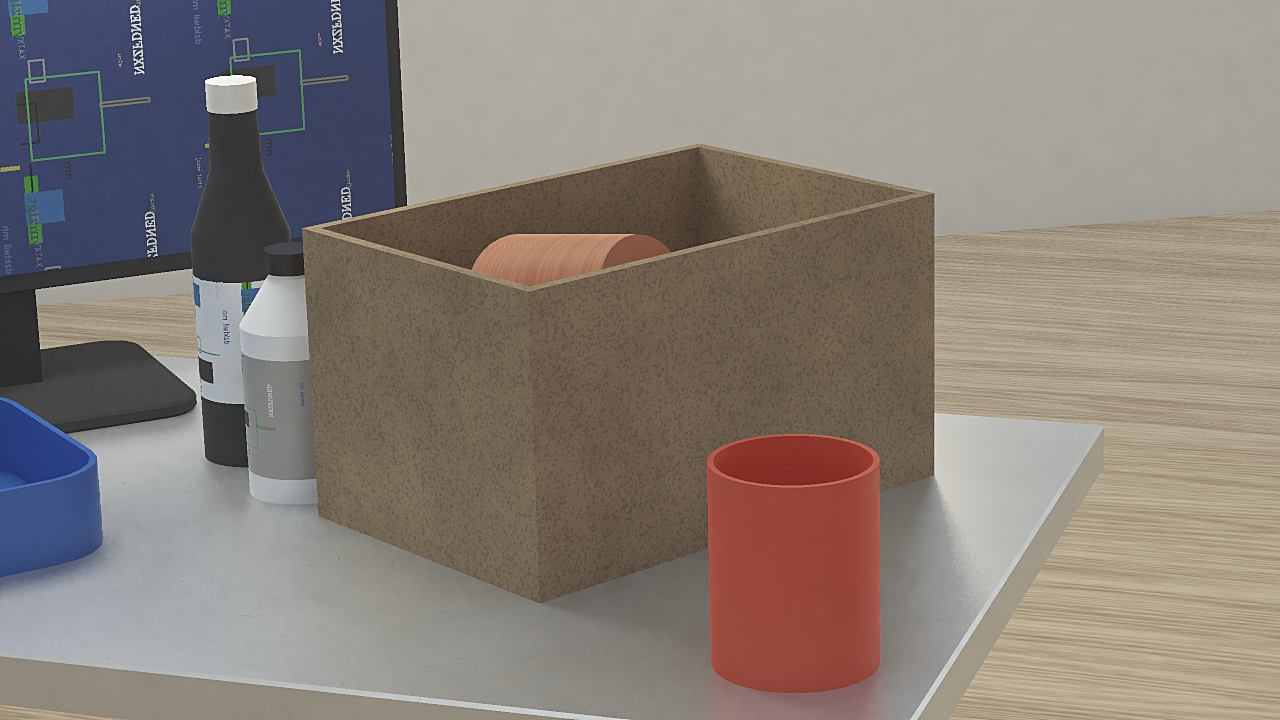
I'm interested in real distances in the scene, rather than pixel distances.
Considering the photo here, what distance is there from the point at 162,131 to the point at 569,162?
2771mm

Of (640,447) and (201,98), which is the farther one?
(201,98)

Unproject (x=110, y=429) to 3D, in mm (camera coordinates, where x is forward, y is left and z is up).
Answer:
(1943, 333, -44)

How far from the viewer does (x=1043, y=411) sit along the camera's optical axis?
3998 mm

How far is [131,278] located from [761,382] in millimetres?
3081

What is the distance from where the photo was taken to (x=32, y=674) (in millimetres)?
1574

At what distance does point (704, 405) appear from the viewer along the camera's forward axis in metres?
1.677

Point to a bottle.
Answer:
[230, 258]

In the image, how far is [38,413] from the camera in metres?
1.946

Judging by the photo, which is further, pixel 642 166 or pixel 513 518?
pixel 642 166

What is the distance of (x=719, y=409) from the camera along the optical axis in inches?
66.34

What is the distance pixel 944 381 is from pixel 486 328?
257.5 cm

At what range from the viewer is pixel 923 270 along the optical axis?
177.2 centimetres

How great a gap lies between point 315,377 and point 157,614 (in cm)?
18.6

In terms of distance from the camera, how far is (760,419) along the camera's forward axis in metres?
1.708

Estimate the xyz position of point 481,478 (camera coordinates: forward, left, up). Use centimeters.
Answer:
(164.2, 8.4, -6.3)

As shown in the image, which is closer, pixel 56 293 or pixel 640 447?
pixel 640 447

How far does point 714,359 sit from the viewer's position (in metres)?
1.675
